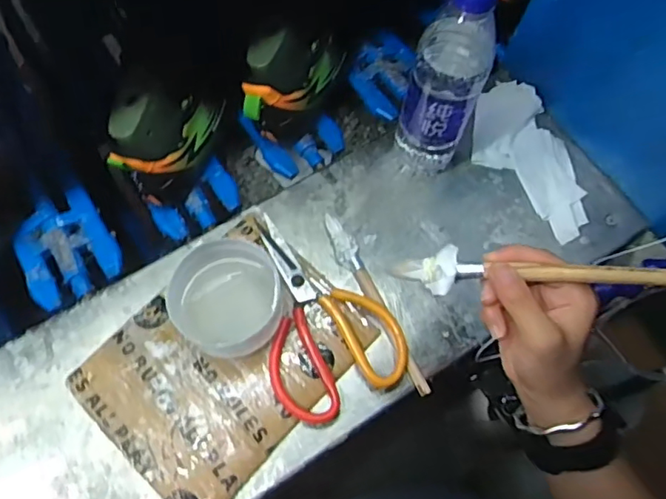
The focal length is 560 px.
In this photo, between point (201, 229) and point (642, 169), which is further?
point (642, 169)

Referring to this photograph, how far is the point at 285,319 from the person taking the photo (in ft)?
1.737

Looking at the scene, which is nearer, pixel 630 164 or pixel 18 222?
pixel 18 222

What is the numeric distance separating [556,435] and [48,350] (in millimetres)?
437

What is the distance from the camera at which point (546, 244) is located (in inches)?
24.25

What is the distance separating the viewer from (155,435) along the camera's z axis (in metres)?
0.483

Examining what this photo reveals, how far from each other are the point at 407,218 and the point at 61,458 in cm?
39.7

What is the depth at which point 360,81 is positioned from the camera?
0.708 metres

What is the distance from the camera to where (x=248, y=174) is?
0.747 m

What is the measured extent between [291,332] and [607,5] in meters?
0.396

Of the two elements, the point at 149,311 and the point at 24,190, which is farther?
the point at 24,190

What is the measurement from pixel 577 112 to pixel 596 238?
171 mm

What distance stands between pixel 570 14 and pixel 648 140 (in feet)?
0.530

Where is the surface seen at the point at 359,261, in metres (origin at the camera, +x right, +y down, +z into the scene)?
(0.026, 0.012, 0.558)

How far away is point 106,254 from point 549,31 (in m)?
0.531

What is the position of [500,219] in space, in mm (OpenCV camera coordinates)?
(182, -33, 619)

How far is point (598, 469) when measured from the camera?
1.307ft

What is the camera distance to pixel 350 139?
31.33 inches

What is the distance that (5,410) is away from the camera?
494 millimetres

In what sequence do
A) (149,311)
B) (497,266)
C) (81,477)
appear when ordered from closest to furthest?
(497,266)
(81,477)
(149,311)

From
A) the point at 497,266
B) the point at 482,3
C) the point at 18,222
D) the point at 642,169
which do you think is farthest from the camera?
the point at 642,169

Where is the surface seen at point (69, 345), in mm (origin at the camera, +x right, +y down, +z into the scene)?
(-245, 89, 516)

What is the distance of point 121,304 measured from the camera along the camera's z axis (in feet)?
1.758
